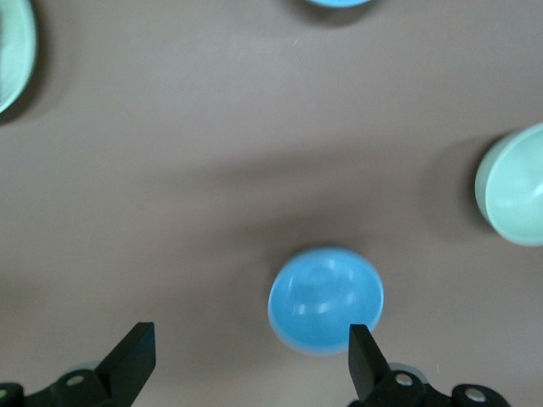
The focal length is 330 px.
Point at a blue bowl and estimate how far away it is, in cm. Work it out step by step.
Pixel: (327, 290)
Edge pixels: (269, 301), (383, 301)
Size in pixels = 383 - 269 = 114 px
True size ≈ 13.5 cm
Depth = focal length × true size / size in pixels = 330 × 13.5 / 114 = 39.1 cm
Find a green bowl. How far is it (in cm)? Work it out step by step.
Pixel: (510, 174)
Edge pixels: (509, 135), (509, 240)
Size in pixels = 240 - 135 = 105 px
True size ≈ 11.7 cm
Depth = focal length × true size / size in pixels = 330 × 11.7 / 105 = 36.8 cm
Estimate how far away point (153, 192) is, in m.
0.383
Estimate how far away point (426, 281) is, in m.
0.439
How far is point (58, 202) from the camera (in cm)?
38.0
